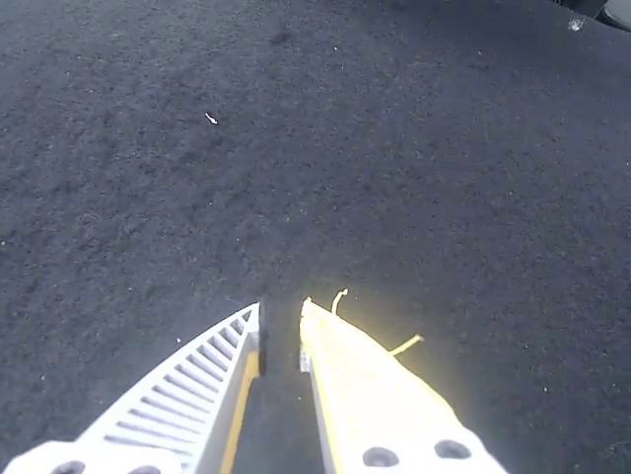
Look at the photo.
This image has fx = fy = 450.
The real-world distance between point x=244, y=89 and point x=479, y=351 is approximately 18.4 centimeters.
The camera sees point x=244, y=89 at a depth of 25.8 centimeters.
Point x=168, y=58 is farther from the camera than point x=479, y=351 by 6.9 centimeters.
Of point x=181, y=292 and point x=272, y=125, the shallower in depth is point x=181, y=292.
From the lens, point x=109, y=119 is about 24.3 centimeters away.
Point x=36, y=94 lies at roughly 25.1 centimeters from the camera.
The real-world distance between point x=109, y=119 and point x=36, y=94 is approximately 4.8 centimeters.
